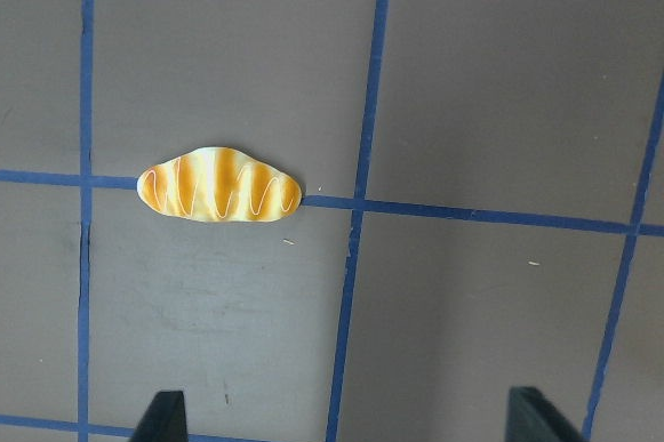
The left/right displacement of the toy bread roll @ 213,183 relative to the tool tip is 9.4cm to the left.
In the end effector's frame, the toy bread roll @ 213,183's up/down displacement from the approach line is 5.3cm up.
Looking down the gripper's axis, the fingertips are behind the toy bread roll @ 213,183 by 28.6cm.
